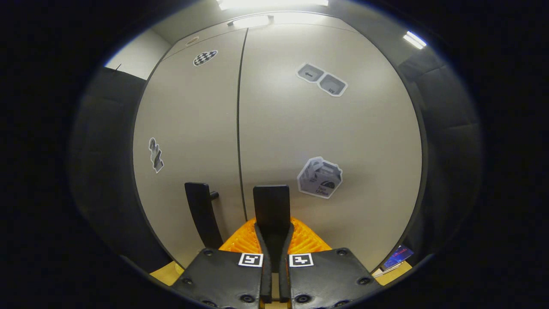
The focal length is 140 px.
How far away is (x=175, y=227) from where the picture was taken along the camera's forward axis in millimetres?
155

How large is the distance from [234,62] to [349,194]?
0.25 m

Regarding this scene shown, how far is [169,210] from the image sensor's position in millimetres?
155

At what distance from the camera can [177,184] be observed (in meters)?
0.15

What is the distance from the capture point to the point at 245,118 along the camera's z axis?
0.14 meters

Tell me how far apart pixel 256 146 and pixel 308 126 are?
0.194ft

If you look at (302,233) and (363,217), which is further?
(363,217)

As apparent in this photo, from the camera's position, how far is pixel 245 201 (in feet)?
0.47

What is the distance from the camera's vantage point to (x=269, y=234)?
112mm

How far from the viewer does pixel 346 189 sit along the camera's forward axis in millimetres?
132

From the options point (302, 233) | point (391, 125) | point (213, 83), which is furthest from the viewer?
point (213, 83)

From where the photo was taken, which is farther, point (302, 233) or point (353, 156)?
point (353, 156)

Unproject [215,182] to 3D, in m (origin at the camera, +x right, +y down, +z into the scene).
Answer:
(-0.070, 0.032, 0.147)

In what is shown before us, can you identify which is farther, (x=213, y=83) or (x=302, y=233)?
(x=213, y=83)

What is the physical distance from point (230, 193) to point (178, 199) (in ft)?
0.30

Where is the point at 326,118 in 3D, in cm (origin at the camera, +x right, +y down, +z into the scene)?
(5.4, -4.8, 13.4)

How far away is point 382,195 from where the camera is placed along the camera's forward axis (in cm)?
12.6

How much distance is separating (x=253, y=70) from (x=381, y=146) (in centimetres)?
19.1

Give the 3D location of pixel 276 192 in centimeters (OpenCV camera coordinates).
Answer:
(0.1, 3.3, 11.2)

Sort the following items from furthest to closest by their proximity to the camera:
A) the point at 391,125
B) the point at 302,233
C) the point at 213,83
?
the point at 213,83 > the point at 391,125 > the point at 302,233

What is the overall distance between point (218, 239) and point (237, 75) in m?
0.22

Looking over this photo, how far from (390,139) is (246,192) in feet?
0.61

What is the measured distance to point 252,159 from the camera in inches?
5.61
